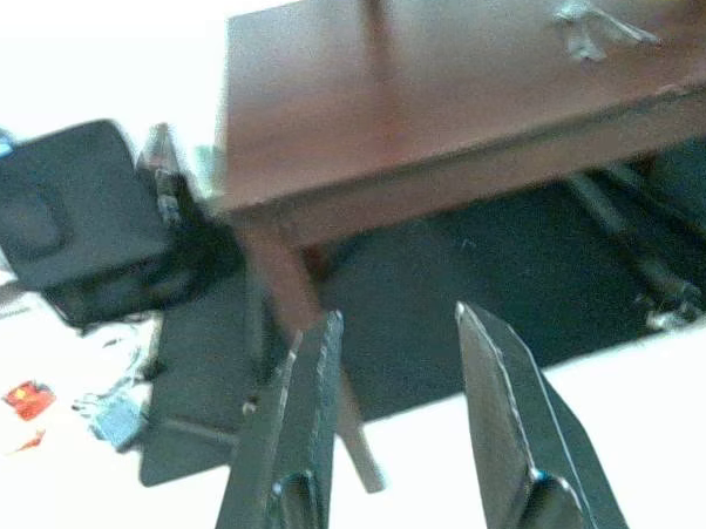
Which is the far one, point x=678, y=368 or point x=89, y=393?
point x=89, y=393
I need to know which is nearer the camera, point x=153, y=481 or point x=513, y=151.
point x=513, y=151
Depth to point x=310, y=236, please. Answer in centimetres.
43.1 centimeters
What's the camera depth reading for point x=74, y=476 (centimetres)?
100.3 centimeters
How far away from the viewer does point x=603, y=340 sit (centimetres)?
92.4 centimeters
